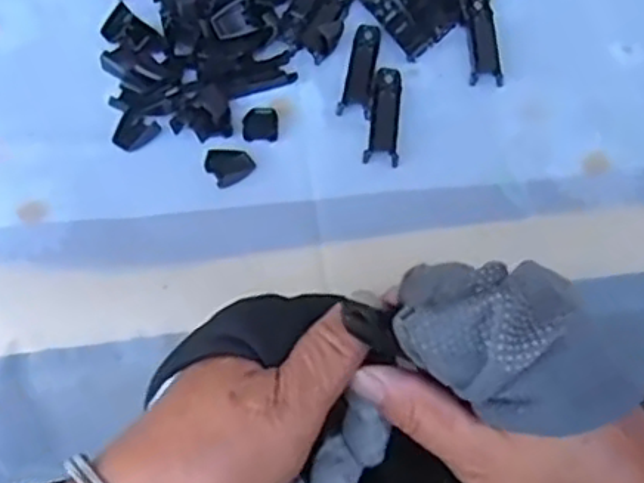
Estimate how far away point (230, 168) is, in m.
0.42
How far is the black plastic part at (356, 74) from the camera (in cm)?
45.9
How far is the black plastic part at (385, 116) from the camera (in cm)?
44.6
